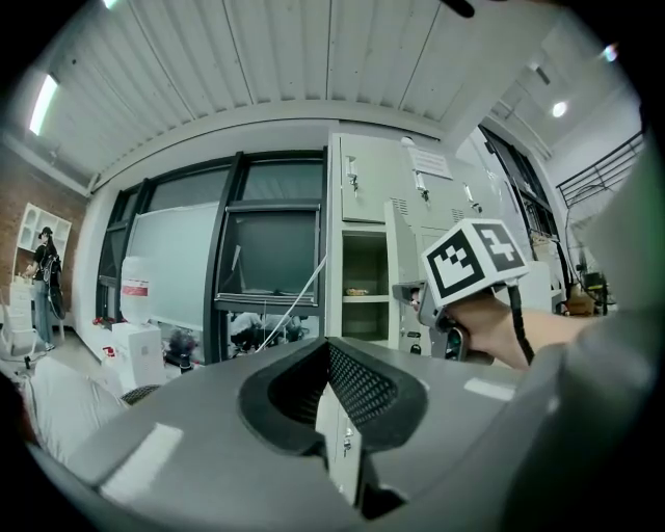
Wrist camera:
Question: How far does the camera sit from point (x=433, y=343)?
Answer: 17.1 centimetres.

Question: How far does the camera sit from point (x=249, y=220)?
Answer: 132.9 centimetres.

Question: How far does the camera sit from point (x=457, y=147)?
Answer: 118.1 centimetres.

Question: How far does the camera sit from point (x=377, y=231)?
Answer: 50.1 centimetres.

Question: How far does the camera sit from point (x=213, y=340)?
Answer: 103.8 centimetres.

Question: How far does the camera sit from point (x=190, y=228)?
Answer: 123.8 centimetres.

